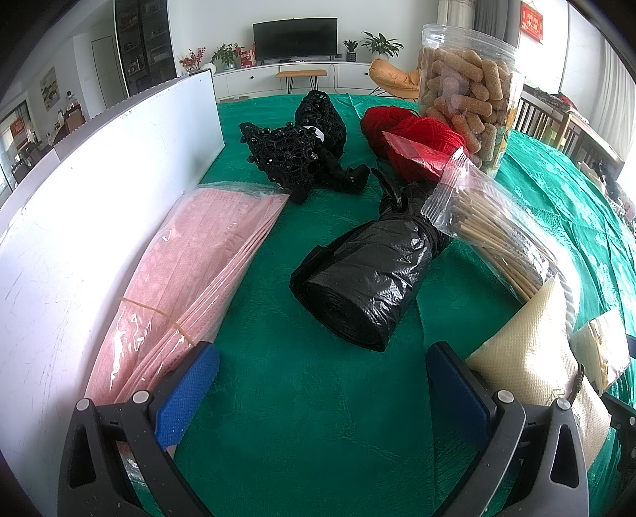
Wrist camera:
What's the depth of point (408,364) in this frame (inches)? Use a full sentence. From the viewpoint of this photo, point (408,364) is 4.1 in away.
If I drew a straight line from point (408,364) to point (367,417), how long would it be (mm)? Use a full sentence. Point (408,364) and point (367,417) sit about 31 mm from each other.
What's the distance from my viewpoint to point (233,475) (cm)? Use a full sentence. From the lens, point (233,475) is about 7.3 cm away.
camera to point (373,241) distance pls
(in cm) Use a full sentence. Seen from the camera, point (373,241) lies at a depth of 10.4 cm.
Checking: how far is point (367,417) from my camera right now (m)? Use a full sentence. Point (367,417) sits 0.091 m from the camera.
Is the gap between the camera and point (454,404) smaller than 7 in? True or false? true
